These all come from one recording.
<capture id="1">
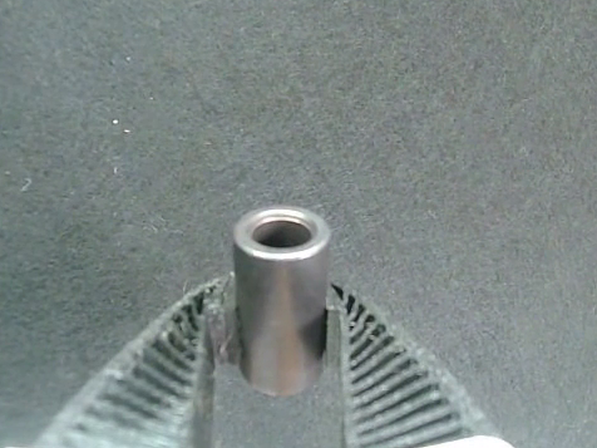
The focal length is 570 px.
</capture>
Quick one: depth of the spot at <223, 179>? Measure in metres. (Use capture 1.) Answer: 0.170 metres
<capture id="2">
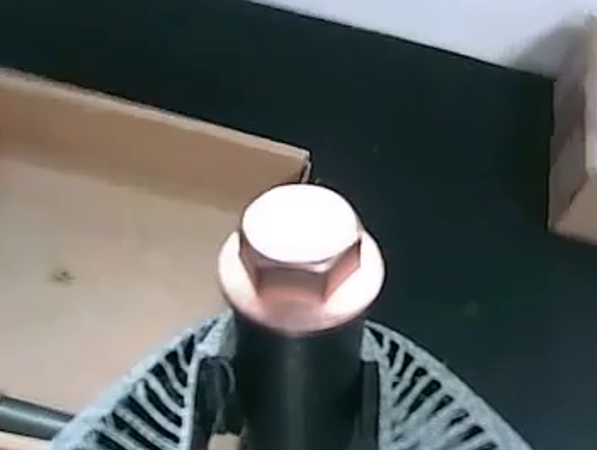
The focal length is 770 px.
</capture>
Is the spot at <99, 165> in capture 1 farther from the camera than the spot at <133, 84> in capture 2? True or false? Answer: False
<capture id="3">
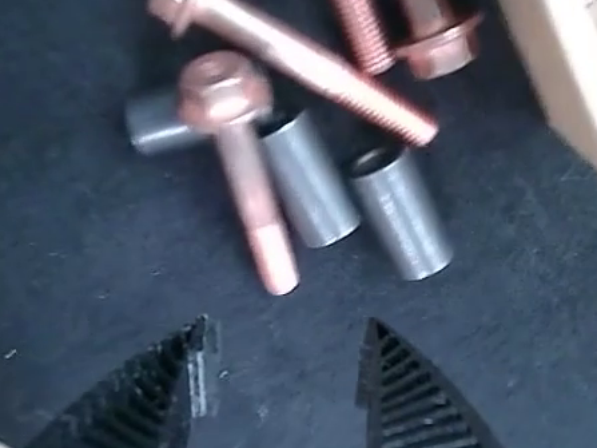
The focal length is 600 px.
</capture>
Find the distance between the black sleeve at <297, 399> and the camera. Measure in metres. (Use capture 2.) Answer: 0.116 metres
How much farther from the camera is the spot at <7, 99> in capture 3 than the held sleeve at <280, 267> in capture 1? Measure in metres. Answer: 0.059 metres
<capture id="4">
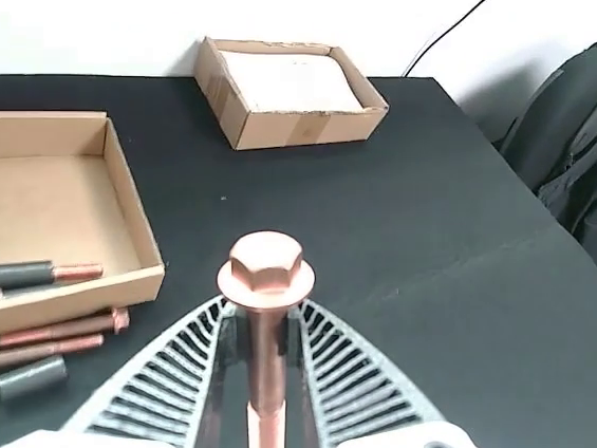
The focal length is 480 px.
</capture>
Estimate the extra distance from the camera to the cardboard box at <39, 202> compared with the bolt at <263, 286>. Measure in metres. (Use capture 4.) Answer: 0.222 metres
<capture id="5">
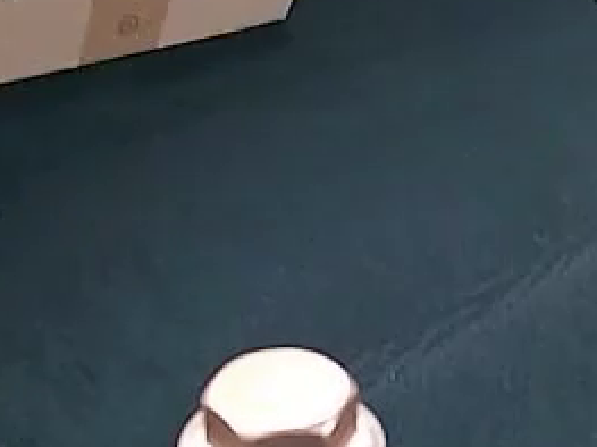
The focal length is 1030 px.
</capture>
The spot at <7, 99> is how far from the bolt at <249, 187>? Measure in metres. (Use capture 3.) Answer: 0.073 metres
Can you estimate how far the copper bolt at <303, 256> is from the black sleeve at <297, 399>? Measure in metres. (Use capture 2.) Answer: 0.027 metres
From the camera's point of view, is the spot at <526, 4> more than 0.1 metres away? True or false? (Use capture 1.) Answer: True
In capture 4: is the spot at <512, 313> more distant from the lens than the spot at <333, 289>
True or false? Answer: True
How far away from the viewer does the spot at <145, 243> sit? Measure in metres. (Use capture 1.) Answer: 0.161 metres
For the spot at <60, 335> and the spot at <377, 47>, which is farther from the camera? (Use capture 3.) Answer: The spot at <60, 335>
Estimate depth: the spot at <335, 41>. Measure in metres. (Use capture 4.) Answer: 0.545 metres
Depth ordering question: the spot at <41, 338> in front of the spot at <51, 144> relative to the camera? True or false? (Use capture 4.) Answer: True
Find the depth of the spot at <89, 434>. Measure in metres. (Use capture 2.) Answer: 0.098 metres
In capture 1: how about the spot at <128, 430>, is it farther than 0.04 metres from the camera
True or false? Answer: True
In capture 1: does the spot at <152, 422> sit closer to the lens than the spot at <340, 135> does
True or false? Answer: True
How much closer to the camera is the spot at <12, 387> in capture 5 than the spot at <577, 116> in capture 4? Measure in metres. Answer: 0.375 metres
